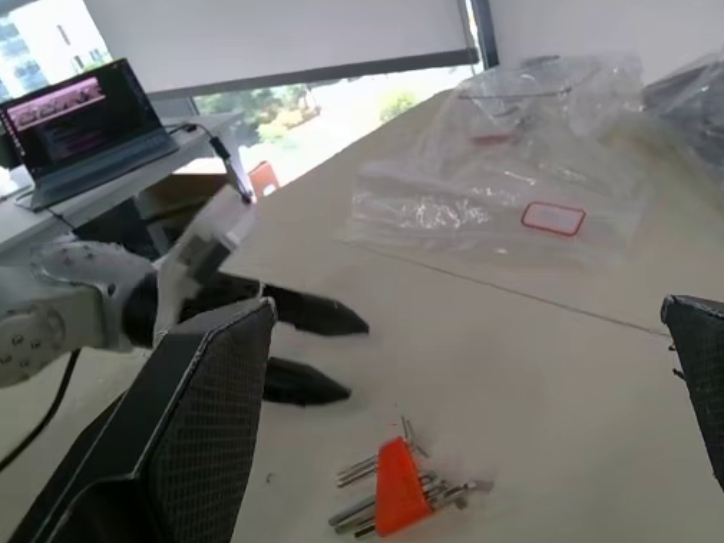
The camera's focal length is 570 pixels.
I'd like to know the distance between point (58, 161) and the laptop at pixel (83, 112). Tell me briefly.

It comes to 11.2 cm.

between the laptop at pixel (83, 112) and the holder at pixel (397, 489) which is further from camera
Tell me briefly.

Farther: the laptop

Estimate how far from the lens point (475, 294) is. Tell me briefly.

I'd estimate 42.5 cm.

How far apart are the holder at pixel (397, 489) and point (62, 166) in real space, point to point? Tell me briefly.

They're about 115.3 cm apart.

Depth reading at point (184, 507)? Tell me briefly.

Close to 6.6 cm.

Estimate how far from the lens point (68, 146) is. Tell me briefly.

That's 117.8 cm.

